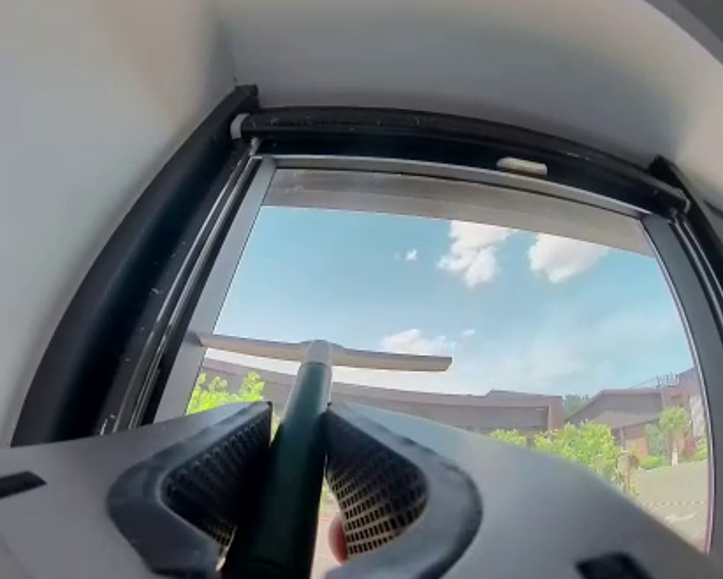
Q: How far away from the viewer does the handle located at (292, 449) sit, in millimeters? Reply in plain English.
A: I'd say 75 mm.
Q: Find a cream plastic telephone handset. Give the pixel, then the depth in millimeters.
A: I don't see a cream plastic telephone handset.
